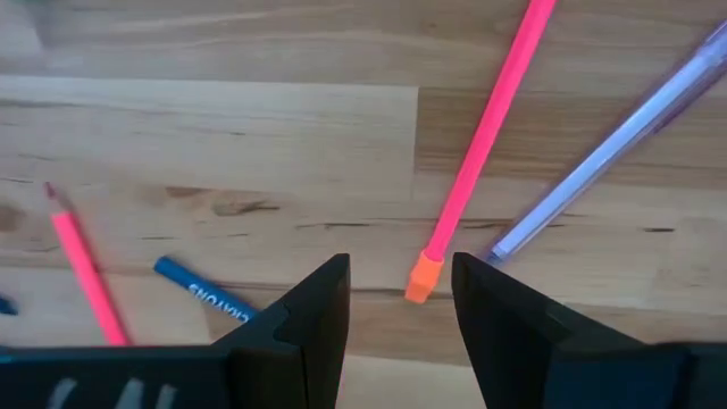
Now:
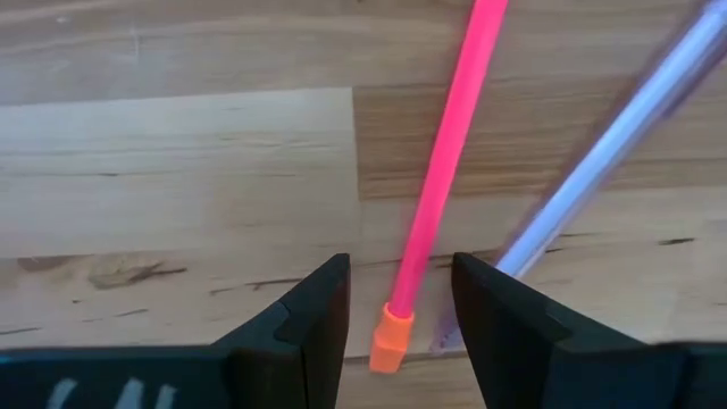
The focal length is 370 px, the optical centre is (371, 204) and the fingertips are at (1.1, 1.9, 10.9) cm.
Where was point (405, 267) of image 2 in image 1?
[440, 225]
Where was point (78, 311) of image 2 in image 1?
[202, 229]
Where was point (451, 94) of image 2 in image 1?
[492, 100]
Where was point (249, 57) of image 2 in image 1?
[347, 60]
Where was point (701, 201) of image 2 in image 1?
[682, 201]
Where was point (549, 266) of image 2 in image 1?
[550, 237]
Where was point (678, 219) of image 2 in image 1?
[662, 213]
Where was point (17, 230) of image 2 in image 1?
[170, 166]
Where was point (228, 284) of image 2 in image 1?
[311, 222]
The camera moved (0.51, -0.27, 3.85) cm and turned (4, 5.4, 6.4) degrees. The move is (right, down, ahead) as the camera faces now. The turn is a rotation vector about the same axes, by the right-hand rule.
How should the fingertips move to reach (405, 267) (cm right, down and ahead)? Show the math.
Same point in image 1: (440, 225)
Lens distortion: small
Without the rotation = (440, 225) rotated by (-4, -5.4, -6.4) degrees = (408, 245)
Disparity in y = 245 − 267 = -22 px
Pixels from centre = 245 − 204 = 41 px
Depth = (focal length × move down − pixels from centre × move ahead) / disparity = (370 × (-0.27) − 41 × 3.85) / (-22) = (-99.9 − 157.85) / (-22) = -257.75 / (-22) = 11.7 cm
Right of the camera = (x − centre x) × depth / focal length = (405 − 371) × 11.7 / 370 = 1.1 cm
Down from the camera = (y − centre y) × depth / focal length = (267 − 204) × 11.7 / 370 = 2.0 cm
Offset = (right, down, depth) − fingertips = (1.1, 2.0, 11.7) − (1.1, 1.9, 10.9) = (0.0, 0.1, 0.8) cm
If I closed now, would that point be between the fingertips? maybe
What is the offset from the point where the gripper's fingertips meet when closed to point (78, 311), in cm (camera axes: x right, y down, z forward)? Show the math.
Same point in image 1: (202, 229)
Lens distortion: small
Without the rotation = (202, 229) rotated by (-4, -5.4, -6.4) degrees = (162, 279)
Disparity in x = 162 − 78 = 84 px
Pixels from centre = 162 − 371 = -209 px
Depth = (focal length × move right − pixels from centre × move ahead) / disparity = (370 × 0.51 − (-209) × 3.85) / 84 = (188.7 − (-804.65)) / 84 = 993.35 / 84 = 11.8 cm
Right of the camera ≈ -9.5 cm
Down from the camera ≈ 3.5 cm
Offset = (right, down, depth) − fingertips = (-9.5, 3.5, 11.8) − (1.1, 1.9, 10.9) = (-10.6, 1.6, 0.9) cm
If I closed now, would that point be between the fingertips? no
